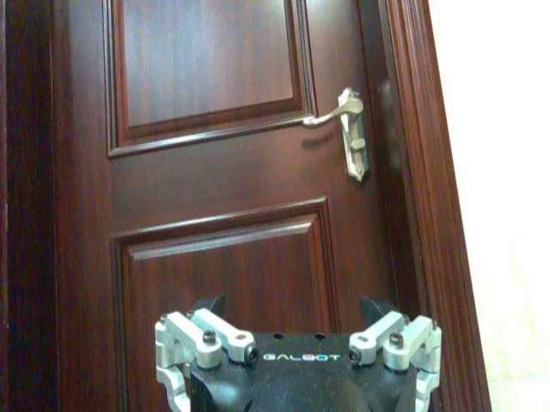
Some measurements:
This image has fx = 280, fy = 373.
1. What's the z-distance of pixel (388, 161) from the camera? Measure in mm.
515
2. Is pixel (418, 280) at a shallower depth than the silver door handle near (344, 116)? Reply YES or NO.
YES.
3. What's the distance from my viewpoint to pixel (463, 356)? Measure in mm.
416
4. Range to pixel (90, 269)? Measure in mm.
562
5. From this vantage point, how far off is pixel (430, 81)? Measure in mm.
459
